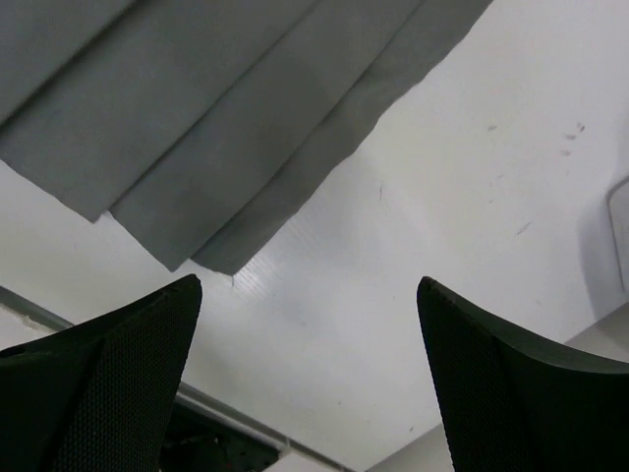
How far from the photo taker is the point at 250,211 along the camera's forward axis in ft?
0.882

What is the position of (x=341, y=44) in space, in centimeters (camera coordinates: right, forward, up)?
(1.1, 22.8, 11.2)

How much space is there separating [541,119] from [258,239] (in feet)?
0.792

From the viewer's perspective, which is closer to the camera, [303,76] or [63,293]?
[303,76]

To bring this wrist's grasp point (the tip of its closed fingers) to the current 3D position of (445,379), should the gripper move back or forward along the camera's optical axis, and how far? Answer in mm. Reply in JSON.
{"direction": "back", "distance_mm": 38}

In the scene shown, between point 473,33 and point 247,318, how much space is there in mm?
273

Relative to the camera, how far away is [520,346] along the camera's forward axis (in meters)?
0.079

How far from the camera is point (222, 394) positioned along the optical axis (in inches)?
14.67

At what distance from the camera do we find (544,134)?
1.026 feet

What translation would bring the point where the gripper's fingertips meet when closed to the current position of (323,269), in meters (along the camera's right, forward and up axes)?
(0.006, 0.176, -0.012)

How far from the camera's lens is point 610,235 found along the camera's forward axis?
406mm

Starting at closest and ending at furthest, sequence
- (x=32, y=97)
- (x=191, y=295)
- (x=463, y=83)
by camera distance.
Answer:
(x=191, y=295)
(x=32, y=97)
(x=463, y=83)

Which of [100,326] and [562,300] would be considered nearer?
[100,326]

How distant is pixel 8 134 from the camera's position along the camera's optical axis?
0.682ft

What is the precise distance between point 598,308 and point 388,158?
38.2 cm

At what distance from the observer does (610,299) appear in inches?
18.65

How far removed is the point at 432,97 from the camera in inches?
10.60

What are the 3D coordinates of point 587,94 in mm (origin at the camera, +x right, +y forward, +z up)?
(210, 303, 110)

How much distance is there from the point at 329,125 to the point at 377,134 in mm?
39

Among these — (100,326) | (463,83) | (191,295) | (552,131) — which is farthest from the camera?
(552,131)

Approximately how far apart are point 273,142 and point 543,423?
217 millimetres

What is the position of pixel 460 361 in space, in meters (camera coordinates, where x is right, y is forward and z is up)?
(0.036, 0.099, -0.033)

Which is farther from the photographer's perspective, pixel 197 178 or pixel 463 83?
pixel 463 83

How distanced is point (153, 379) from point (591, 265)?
471mm

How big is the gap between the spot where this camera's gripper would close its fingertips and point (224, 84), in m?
0.137

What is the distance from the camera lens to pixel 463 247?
356 mm

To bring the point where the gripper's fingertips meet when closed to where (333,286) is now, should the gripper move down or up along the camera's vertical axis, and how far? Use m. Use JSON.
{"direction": "down", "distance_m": 0.027}
